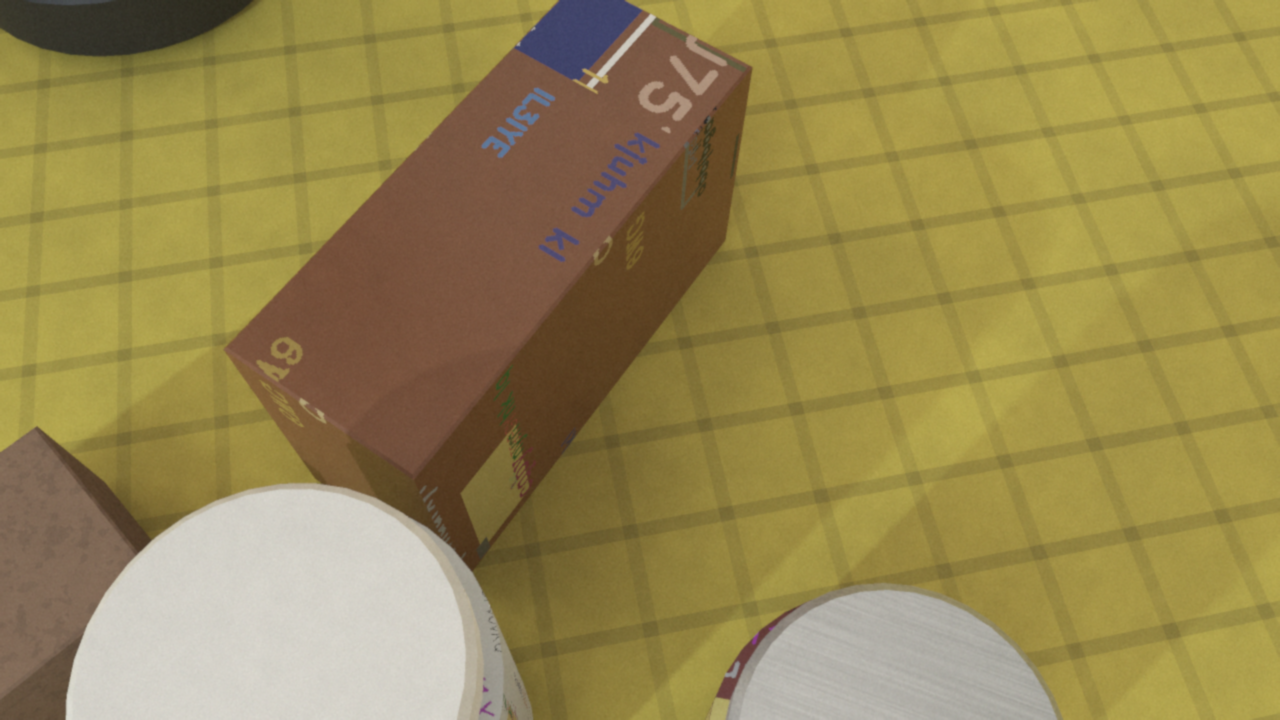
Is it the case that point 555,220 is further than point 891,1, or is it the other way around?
point 891,1

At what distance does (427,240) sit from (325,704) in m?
0.124

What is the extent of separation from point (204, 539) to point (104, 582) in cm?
9.1

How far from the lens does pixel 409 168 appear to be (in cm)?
29.4

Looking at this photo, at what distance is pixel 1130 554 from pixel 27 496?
32.5 cm

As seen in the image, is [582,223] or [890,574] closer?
[582,223]

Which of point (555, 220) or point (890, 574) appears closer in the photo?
point (555, 220)

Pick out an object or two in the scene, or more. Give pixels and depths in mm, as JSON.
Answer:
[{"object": "box", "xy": [506, 271], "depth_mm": 280}]

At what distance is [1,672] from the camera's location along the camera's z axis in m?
0.278

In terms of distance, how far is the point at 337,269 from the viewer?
28.0cm

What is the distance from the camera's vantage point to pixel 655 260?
1.087ft

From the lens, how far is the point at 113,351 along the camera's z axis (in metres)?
0.371

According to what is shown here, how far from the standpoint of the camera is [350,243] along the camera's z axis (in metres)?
0.283

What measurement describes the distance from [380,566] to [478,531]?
0.344 ft

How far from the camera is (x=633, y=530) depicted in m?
0.346

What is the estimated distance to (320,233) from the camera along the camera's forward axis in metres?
0.394

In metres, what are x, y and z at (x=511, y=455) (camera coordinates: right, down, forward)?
(-0.036, 0.027, 0.310)

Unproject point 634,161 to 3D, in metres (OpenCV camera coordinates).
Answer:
(-0.001, -0.054, 0.296)
